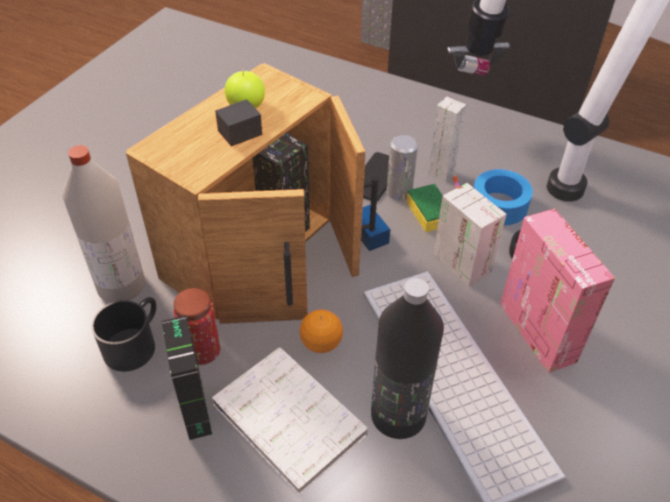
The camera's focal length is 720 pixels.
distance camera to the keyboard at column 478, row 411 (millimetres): 1128
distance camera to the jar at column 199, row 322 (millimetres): 1114
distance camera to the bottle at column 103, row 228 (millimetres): 1152
